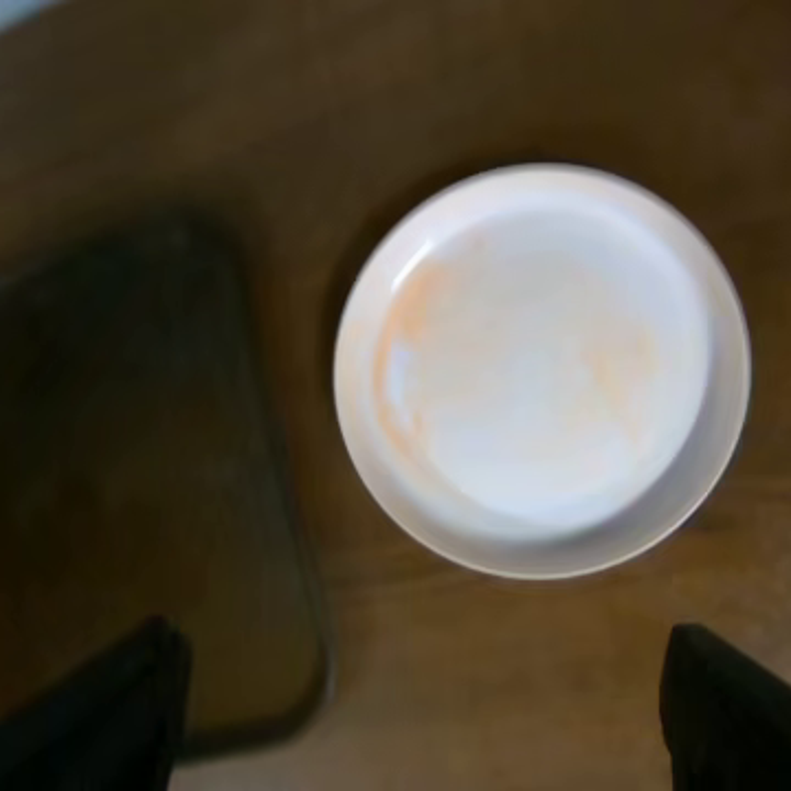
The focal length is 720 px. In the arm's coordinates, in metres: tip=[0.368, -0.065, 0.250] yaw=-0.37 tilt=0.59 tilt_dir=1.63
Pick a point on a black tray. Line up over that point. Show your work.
Black tray: at (9, 482)
Spot straight below the gripper: (565, 522)
Offset right in the image ≈ -0.340 m
Offset up in the image ≈ 0.014 m
Image right, in the arm's axes = (cos(yaw), sin(yaw)) = (cos(-0.37), sin(-0.37)) = (0.932, -0.362)
Image up, in the arm's axes = (-sin(yaw), cos(yaw)) = (0.362, 0.932)
Move = offset right × image right + offset up × image up = -0.340 × (0.932, -0.362) + 0.014 × (0.362, 0.932) = (-0.312, 0.136) m
New position = tip + move = (0.368, -0.065) + (-0.312, 0.136) = (0.056, 0.071) m
Distance to move = √((-0.312)² + 0.136²) = 0.340 m
Lined up before moving (within 0.02 m)? 0.340 ≥ 0.02, so no
